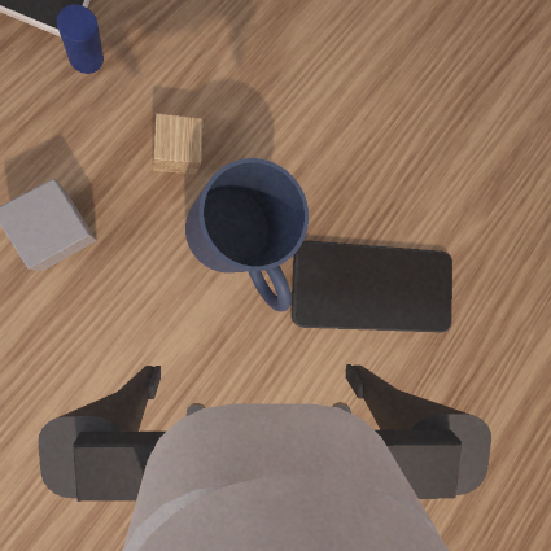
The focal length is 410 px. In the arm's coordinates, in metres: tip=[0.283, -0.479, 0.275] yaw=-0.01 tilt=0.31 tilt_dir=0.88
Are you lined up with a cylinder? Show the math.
Cylinder: pixel (81, 38)
Spot straight below the gripper: (191, 319)
Error right in the image ~ -0.084 m
Error up in the image ~ 0.206 m
Image right, in the arm's axes = (cos(yaw), sin(yaw)) = (cos(-0.01), sin(-0.01)) = (1.000, -0.010)
Image up, in the arm's axes = (-sin(yaw), cos(yaw)) = (0.010, 1.000)
Move = error right * image right + error up * image up = -0.084 * (1.000, -0.010) + 0.206 * (0.010, 1.000) = (-0.082, 0.207) m
Goal = tip + move = (0.283, -0.479) + (-0.082, 0.207) = (0.201, -0.272) m
Length of the move = sqrt((-0.082)**2 + 0.207**2) = 0.223 m
Lined up (within 0.02 m)? 0.223 >= 0.02, so no
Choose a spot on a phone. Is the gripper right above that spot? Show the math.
Phone: pixel (371, 288)
Spot straight below the gripper: (191, 319)
Error right in the image ~ 0.162 m
Error up in the image ~ 0.025 m
Image right, in the arm's axes = (cos(yaw), sin(yaw)) = (cos(-0.01), sin(-0.01)) = (1.000, -0.010)
Image up, in the arm's axes = (-sin(yaw), cos(yaw)) = (0.010, 1.000)
Move = error right * image right + error up * image up = 0.162 * (1.000, -0.010) + 0.025 * (0.010, 1.000) = (0.162, 0.023) m
Goal = tip + move = (0.283, -0.479) + (0.162, 0.023) = (0.445, -0.456) m
Length of the move = sqrt(0.162**2 + 0.023**2) = 0.164 m
Lined up (within 0.02 m)? 0.164 >= 0.02, so no
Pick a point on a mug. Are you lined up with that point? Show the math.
Mug: pixel (250, 224)
Spot straight below the gripper: (191, 319)
Error right in the image ~ 0.051 m
Error up in the image ~ 0.081 m
Image right, in the arm's axes = (cos(yaw), sin(yaw)) = (cos(-0.01), sin(-0.01)) = (1.000, -0.010)
Image up, in the arm's axes = (-sin(yaw), cos(yaw)) = (0.010, 1.000)
Move = error right * image right + error up * image up = 0.051 * (1.000, -0.010) + 0.081 * (0.010, 1.000) = (0.052, 0.080) m
Goal = tip + move = (0.283, -0.479) + (0.052, 0.080) = (0.335, -0.399) m
Length of the move = sqrt(0.052**2 + 0.080**2) = 0.095 m
Lined up (within 0.02 m)? 0.095 >= 0.02, so no
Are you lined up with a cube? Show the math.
Cube: pixel (44, 226)
Spot straight below the gripper: (191, 319)
Error right in the image ~ -0.106 m
Error up in the image ~ 0.071 m
Image right, in the arm's axes = (cos(yaw), sin(yaw)) = (cos(-0.01), sin(-0.01)) = (1.000, -0.010)
Image up, in the arm's axes = (-sin(yaw), cos(yaw)) = (0.010, 1.000)
Move = error right * image right + error up * image up = -0.106 * (1.000, -0.010) + 0.071 * (0.010, 1.000) = (-0.105, 0.072) m
Goal = tip + move = (0.283, -0.479) + (-0.105, 0.072) = (0.178, -0.407) m
Length of the move = sqrt((-0.105)**2 + 0.072**2) = 0.127 m
Lined up (within 0.02 m)? 0.127 >= 0.02, so no
